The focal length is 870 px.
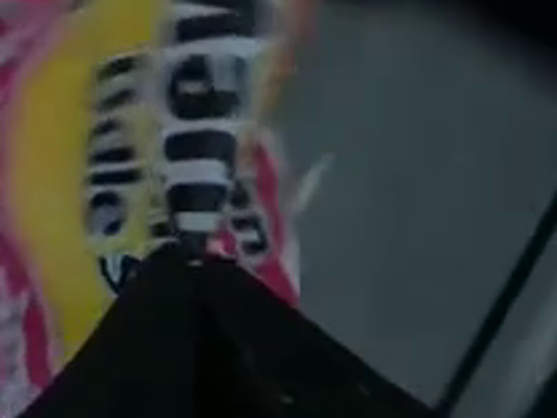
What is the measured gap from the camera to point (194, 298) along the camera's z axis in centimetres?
9.0

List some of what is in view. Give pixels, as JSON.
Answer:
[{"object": "green-pink-yellow packet", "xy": [52, 57]}]

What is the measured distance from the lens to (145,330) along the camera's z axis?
81 millimetres

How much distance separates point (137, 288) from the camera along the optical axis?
0.303ft

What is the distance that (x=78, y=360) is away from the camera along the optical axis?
74 mm
